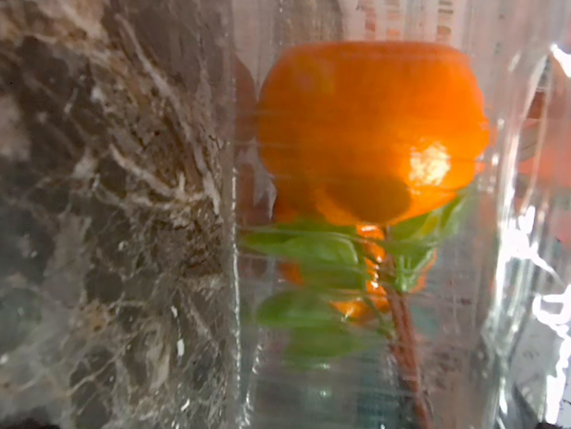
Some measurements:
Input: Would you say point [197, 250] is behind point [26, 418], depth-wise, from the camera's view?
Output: yes
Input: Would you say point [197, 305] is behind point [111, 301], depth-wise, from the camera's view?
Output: yes
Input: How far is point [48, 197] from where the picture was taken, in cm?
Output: 8.9 cm
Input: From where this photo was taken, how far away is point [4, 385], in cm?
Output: 8.6 cm
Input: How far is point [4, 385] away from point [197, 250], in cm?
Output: 6.8 cm
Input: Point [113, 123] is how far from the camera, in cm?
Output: 10.3 cm
